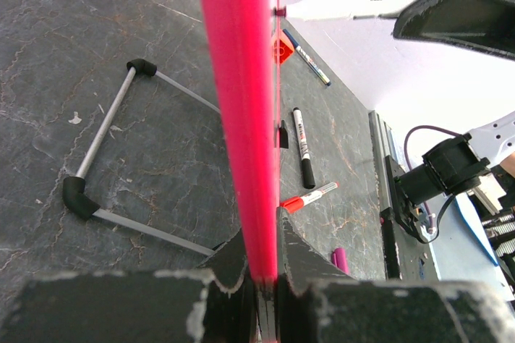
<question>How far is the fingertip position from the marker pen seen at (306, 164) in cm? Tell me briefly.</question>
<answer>Estimated at 23.7cm.</answer>
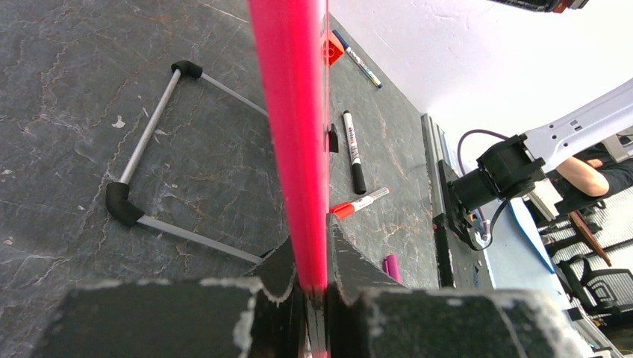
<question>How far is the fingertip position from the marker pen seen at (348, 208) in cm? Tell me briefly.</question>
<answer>Estimated at 17.5cm.</answer>
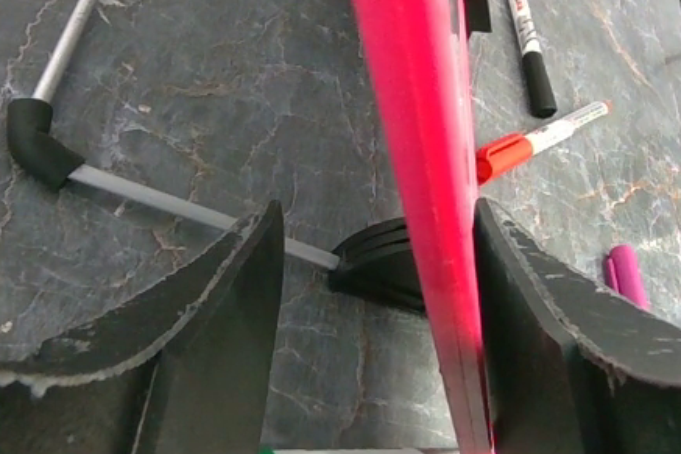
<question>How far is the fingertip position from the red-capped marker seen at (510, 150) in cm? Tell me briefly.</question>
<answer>Estimated at 16.2cm.</answer>
